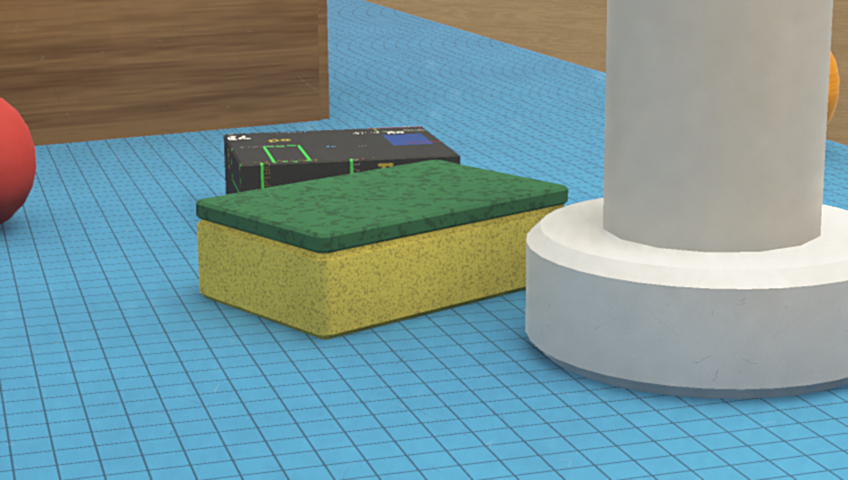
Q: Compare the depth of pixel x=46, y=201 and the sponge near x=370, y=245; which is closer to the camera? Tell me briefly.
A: Closer: the sponge near x=370, y=245
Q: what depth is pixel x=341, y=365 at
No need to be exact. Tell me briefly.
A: 0.44 m, roughly.
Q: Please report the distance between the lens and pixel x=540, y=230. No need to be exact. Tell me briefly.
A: I'd say 0.45 m.
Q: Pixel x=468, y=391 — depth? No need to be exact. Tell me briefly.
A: 0.42 m from the camera.
